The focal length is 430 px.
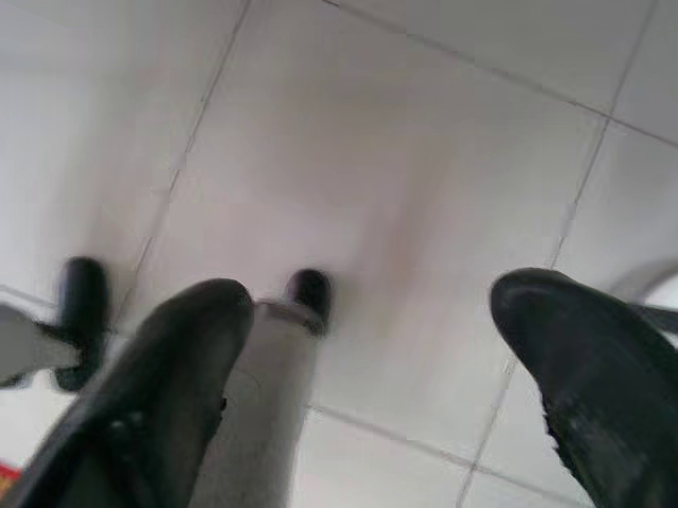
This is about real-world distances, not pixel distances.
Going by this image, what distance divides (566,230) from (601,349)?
0.604m

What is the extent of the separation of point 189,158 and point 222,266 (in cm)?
16.2

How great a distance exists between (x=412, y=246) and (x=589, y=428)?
0.534 metres

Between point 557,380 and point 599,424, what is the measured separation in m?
0.010

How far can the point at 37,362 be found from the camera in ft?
1.554

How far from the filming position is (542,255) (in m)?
0.597

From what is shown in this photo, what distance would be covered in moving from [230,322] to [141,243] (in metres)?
0.581

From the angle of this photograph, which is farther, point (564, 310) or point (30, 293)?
point (30, 293)

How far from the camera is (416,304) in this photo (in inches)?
23.51

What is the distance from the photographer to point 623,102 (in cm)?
59.7

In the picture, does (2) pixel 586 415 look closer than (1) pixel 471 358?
Yes

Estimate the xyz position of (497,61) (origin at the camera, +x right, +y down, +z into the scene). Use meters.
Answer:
(0.224, -0.260, 0.598)

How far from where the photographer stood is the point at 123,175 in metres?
0.611

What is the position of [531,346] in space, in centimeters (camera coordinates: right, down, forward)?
(3.9, 2.0, 8.5)

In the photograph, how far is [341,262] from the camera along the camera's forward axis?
0.599 metres

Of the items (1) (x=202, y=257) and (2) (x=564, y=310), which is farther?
(1) (x=202, y=257)

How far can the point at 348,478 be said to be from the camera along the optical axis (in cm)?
59.2

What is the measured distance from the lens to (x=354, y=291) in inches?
23.51

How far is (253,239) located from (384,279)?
0.191 meters

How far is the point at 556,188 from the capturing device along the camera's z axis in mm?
606

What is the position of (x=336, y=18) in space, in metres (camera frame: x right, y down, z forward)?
(-0.002, -0.328, 0.611)
